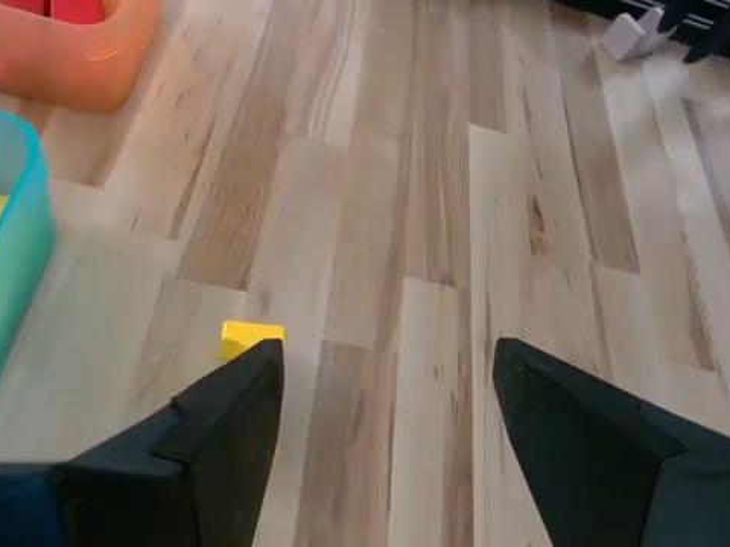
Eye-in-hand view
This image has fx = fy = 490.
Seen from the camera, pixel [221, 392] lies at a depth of 0.077 m.
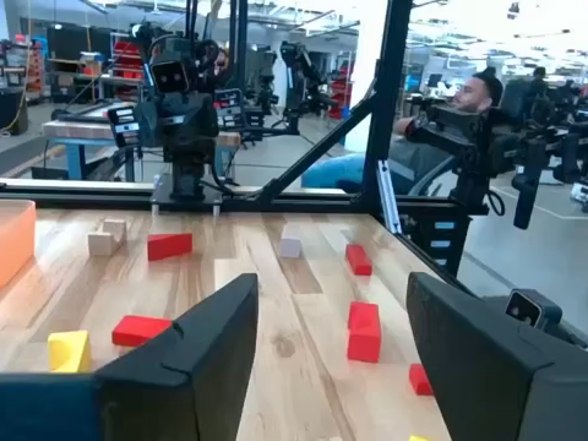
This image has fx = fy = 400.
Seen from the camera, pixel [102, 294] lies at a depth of 0.449 m.
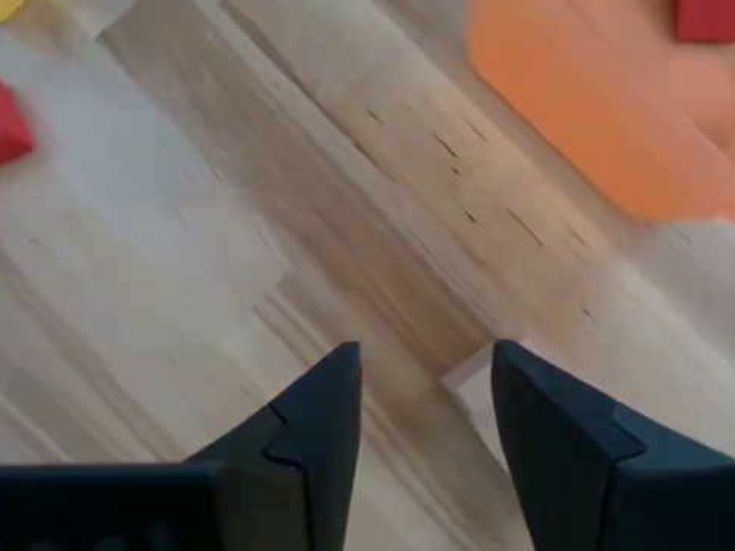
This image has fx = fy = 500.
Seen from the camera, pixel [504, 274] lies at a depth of 0.191 m.
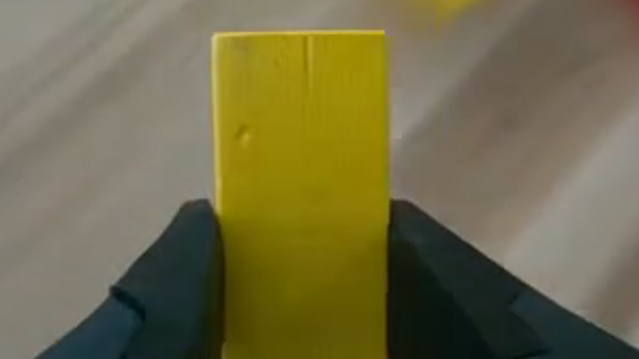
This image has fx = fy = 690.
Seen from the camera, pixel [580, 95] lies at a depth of 0.232 m.
